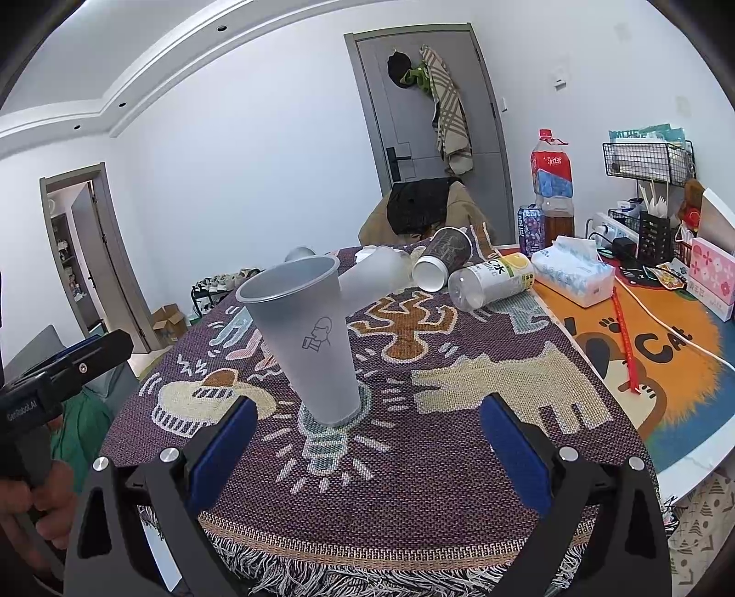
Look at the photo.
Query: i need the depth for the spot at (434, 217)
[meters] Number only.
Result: 1.040
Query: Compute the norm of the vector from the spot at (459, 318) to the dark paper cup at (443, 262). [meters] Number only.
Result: 0.114
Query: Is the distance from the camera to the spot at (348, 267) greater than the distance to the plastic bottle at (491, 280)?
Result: Yes
